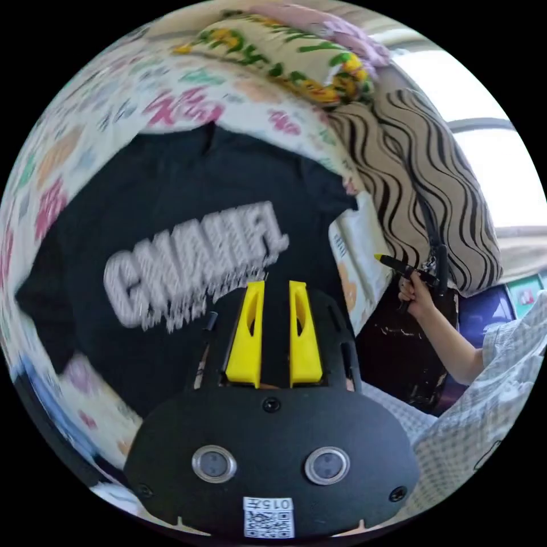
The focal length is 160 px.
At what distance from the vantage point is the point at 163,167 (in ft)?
0.70

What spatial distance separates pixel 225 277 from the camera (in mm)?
283

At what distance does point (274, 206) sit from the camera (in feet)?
1.12

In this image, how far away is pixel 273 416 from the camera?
4.2 cm

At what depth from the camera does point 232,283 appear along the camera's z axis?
28.9 cm

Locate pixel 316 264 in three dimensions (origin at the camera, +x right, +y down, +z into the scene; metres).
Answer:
(0.106, -0.038, 0.400)

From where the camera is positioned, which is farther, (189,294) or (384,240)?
(384,240)

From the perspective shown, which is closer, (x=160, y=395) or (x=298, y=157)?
(x=160, y=395)

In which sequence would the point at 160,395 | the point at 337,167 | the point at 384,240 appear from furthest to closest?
the point at 384,240, the point at 337,167, the point at 160,395

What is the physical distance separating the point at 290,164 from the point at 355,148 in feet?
1.64

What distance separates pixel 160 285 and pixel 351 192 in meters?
0.71

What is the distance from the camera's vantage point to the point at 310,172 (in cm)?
41.4

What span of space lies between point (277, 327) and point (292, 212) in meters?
0.27

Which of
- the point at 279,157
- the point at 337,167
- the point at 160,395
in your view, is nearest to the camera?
the point at 160,395

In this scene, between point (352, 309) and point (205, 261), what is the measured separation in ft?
1.54

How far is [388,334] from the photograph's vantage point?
61.9cm

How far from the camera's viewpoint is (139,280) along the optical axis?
0.21 m

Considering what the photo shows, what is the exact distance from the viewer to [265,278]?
1.065ft

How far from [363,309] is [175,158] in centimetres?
71.5

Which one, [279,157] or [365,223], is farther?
[365,223]

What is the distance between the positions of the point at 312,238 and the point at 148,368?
45.4 cm

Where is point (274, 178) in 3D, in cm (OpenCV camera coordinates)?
(-0.1, -24.6, 34.6)

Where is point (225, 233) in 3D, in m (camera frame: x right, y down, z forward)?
(-0.092, -0.085, 0.285)
